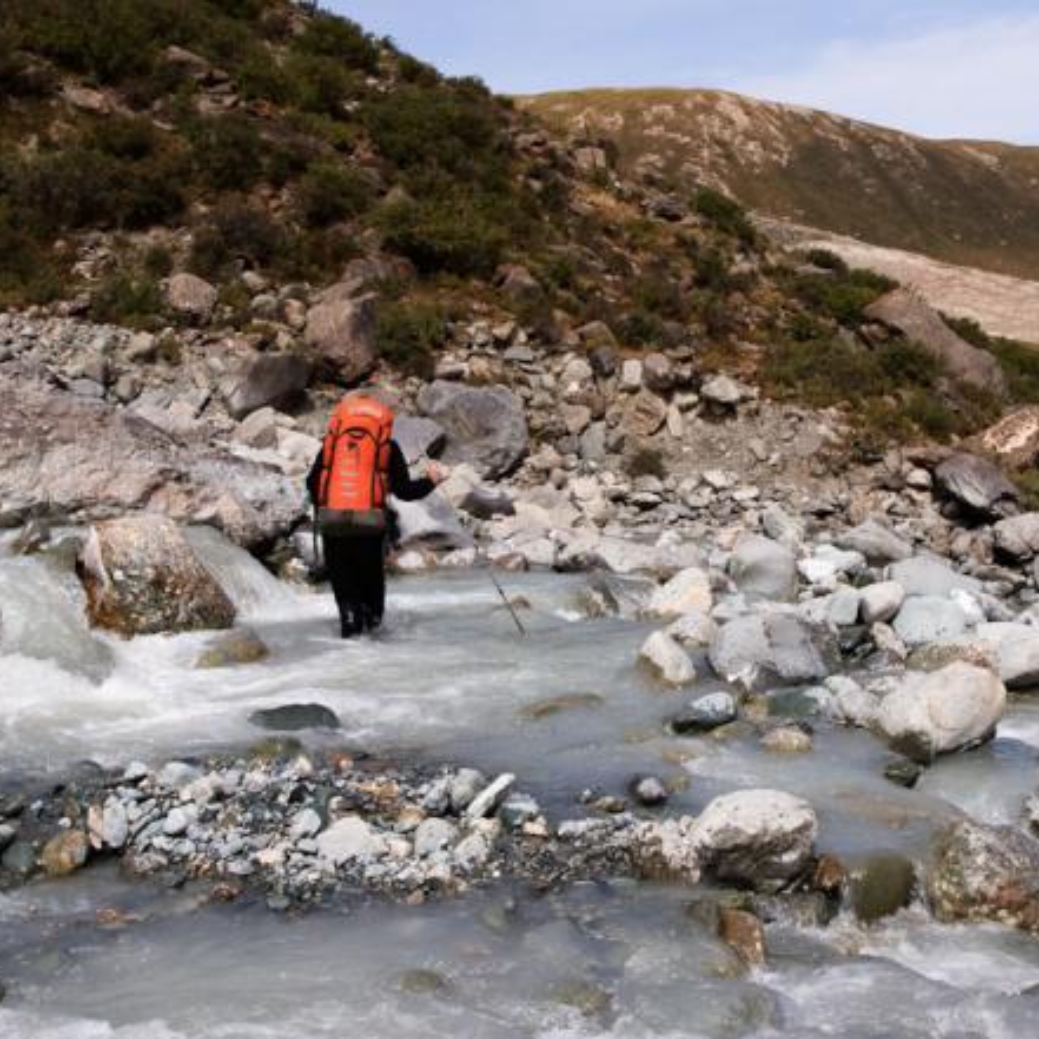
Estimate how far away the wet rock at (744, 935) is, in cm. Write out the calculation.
Edges: (746, 909), (746, 964)
True span ≈ 27.4 cm
Apparent span = 964 - 909 = 55 px
Focal length ≈ 1200 px
Distance from the camera = focal length × true span / apparent span = 1200 × 27.4 / 55 = 597.8 cm
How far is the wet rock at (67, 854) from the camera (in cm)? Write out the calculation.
Edges: (41, 852), (90, 852)
True span ≈ 26.2 cm
Apparent span = 90 - 41 = 49 px
Distance from the camera = focal length × true span / apparent span = 1200 × 26.2 / 49 = 641.6 cm
